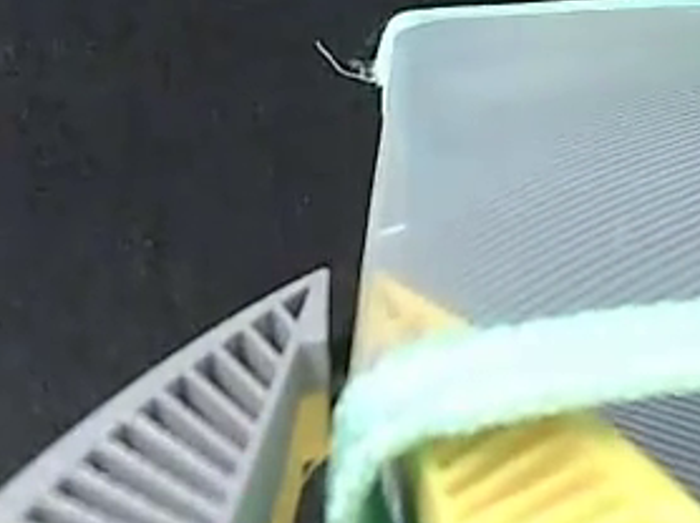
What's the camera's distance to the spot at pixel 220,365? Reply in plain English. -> 4.4 inches, roughly.
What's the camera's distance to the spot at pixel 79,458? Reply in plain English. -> 3.9 inches, roughly.
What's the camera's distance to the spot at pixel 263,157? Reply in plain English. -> 11.2 inches, roughly.
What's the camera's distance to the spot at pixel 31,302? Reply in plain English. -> 11.2 inches, roughly.
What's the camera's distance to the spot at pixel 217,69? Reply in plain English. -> 11.0 inches, roughly.
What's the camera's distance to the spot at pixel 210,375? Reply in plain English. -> 4.4 inches, roughly.
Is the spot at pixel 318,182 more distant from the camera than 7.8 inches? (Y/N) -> Y.
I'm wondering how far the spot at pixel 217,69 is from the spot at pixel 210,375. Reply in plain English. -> Close to 7.0 inches.
